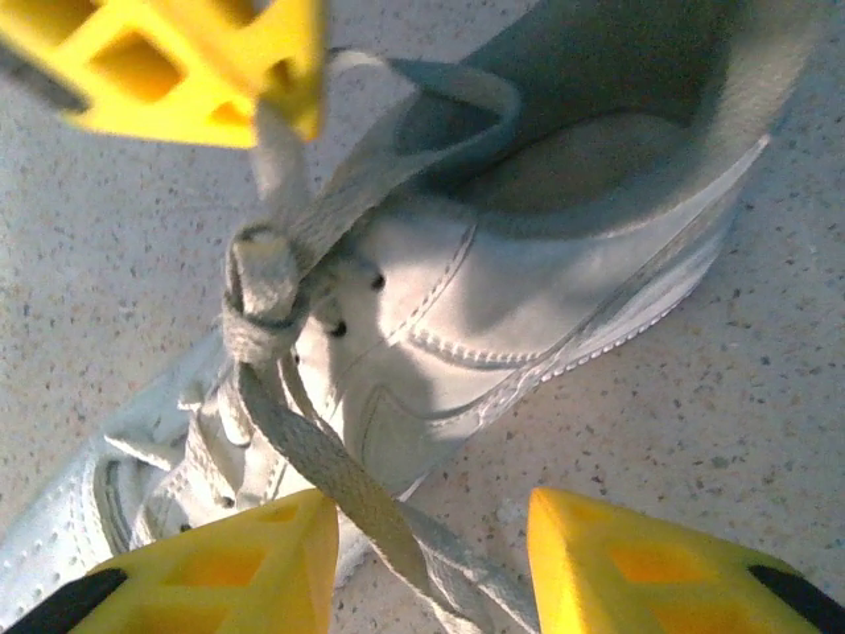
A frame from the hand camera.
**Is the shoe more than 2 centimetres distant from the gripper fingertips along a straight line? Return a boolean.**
true

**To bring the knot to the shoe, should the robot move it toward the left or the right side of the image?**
right

